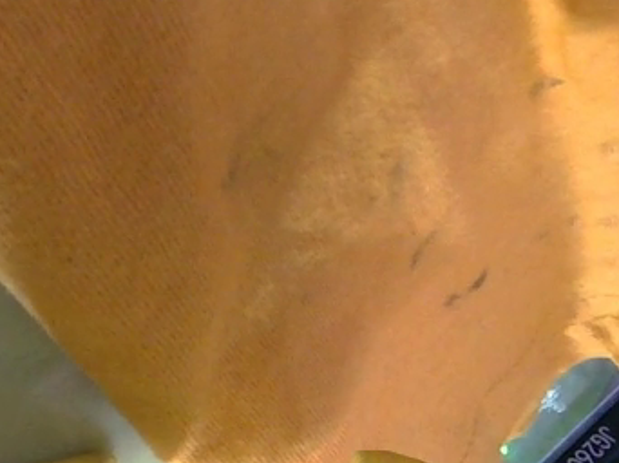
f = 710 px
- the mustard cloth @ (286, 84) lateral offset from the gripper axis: right: 0.6 cm
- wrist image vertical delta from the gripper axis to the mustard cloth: up: 4.7 cm
